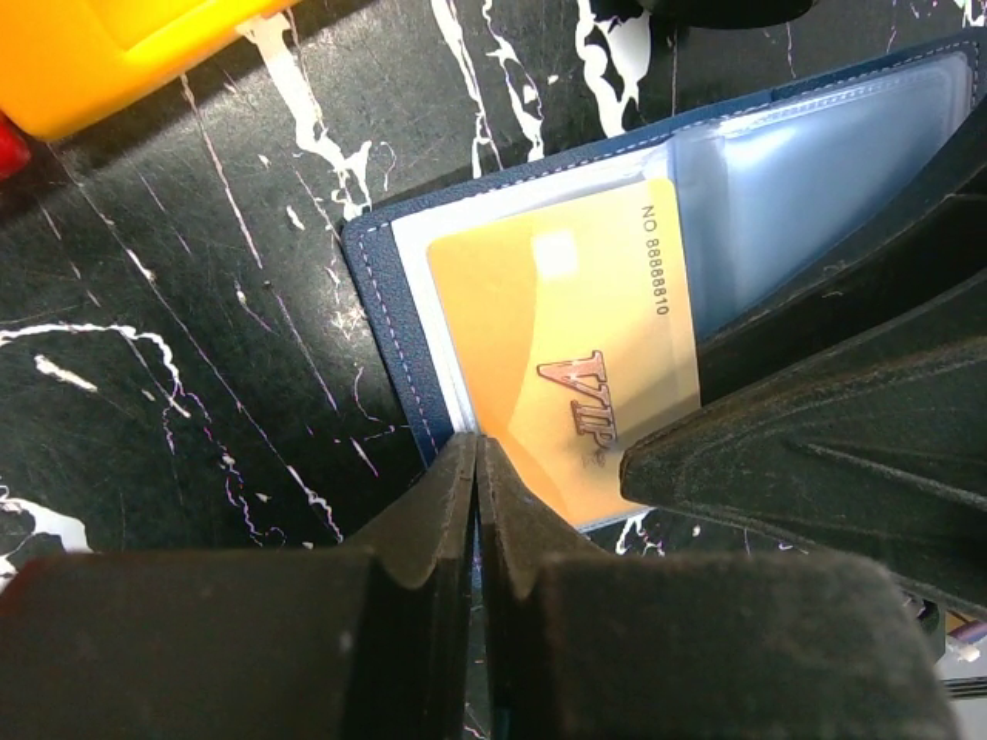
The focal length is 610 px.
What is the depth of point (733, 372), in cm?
14.2
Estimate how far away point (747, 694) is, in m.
0.03
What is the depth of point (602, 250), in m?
0.13
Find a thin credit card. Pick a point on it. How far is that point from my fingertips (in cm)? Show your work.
Where the fingertips would meet: at (474, 448), depth ≈ 14.9 cm
Thin credit card: at (563, 296), depth ≈ 13.3 cm
Ahead = object depth − fingertip depth = 13.3 − 14.9 = -1.6 cm
Right of the fingertips ≈ 2.0 cm
Down from the fingertips ≈ -3.5 cm
Straight-line distance = √(ahead² + right² + down²) = √((-1.6)² + 2.0² + (-3.5)²) = 4.3 cm
